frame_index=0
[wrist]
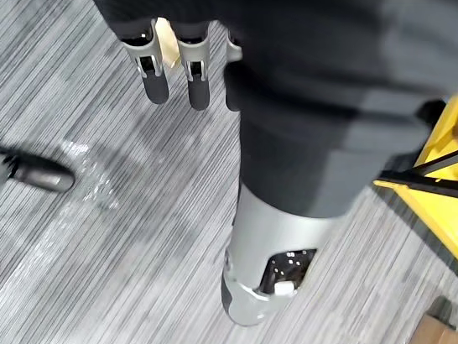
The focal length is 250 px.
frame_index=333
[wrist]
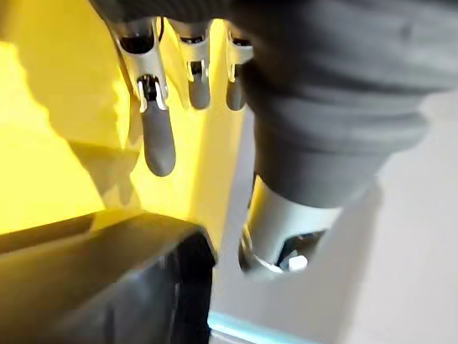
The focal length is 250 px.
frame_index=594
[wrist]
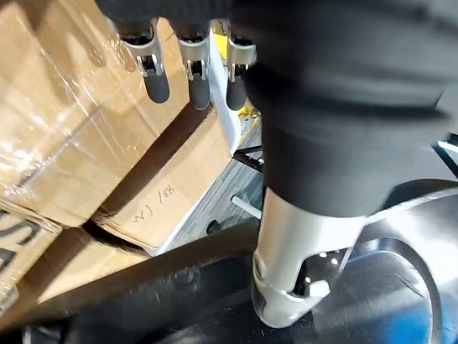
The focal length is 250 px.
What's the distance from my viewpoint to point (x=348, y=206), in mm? 68
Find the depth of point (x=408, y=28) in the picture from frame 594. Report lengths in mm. 48
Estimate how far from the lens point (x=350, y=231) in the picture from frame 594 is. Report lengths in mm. 74
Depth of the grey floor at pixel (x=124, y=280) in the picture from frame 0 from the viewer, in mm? 636
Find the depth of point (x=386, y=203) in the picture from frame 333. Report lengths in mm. 555
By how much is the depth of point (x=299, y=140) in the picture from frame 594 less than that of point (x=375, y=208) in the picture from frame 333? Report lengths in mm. 496
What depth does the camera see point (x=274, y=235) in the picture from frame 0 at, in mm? 105
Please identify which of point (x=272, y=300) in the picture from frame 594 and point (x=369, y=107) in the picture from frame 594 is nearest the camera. point (x=369, y=107) in the picture from frame 594
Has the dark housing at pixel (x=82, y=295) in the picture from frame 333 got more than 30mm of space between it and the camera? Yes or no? Yes
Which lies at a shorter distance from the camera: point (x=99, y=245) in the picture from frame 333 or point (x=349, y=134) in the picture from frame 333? point (x=349, y=134) in the picture from frame 333
